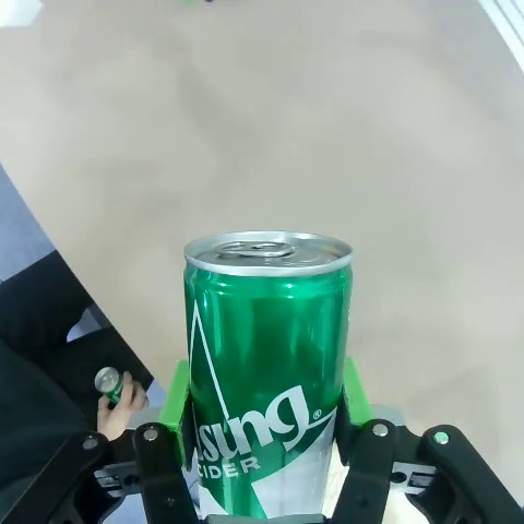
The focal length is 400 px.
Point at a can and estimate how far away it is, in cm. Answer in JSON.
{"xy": [266, 292], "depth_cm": 10.0}
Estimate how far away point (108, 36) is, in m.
0.387
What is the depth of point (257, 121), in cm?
39.0
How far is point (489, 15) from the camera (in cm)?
29.6
